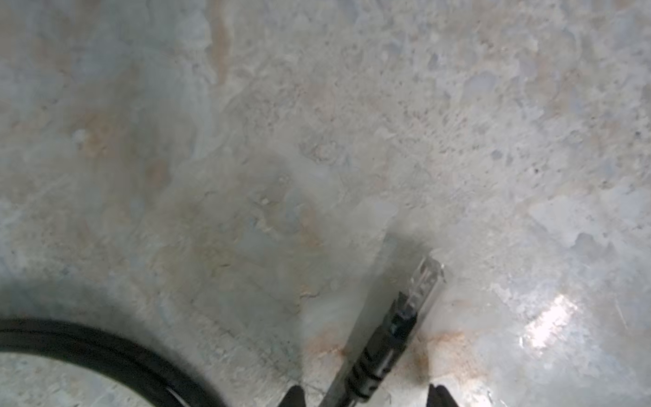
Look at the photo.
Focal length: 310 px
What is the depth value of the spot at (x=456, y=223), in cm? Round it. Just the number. 9
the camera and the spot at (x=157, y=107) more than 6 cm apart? yep
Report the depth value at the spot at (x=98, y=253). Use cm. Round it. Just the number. 11
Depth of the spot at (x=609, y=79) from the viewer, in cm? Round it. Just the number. 8
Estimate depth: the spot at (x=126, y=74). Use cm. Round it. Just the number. 10
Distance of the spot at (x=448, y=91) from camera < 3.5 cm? nope
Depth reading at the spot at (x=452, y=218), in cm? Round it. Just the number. 9
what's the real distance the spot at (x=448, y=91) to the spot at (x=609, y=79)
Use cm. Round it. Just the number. 5
